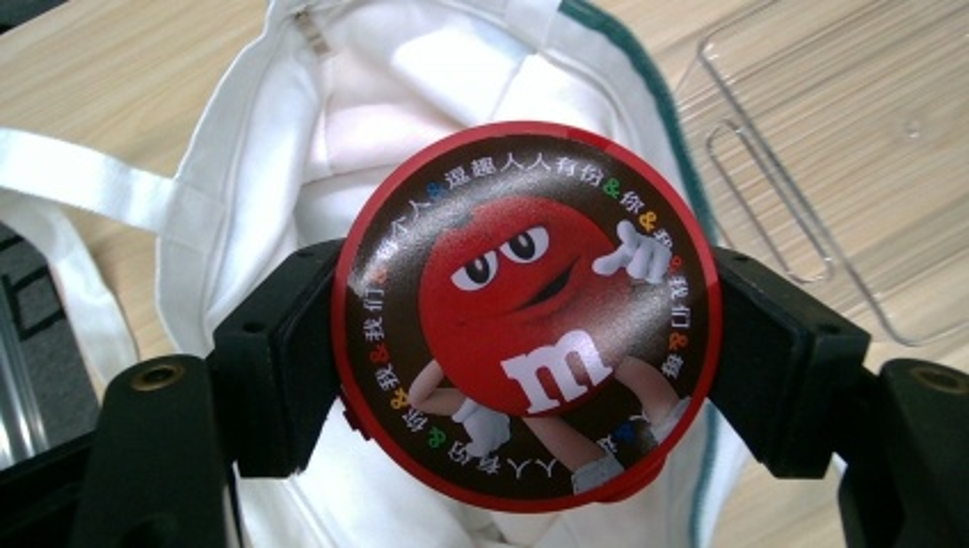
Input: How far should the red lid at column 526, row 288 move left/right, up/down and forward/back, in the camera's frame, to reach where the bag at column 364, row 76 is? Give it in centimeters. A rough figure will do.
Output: 8 cm to the left, then 12 cm up, then 21 cm forward
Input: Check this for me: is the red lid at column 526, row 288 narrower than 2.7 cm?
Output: no
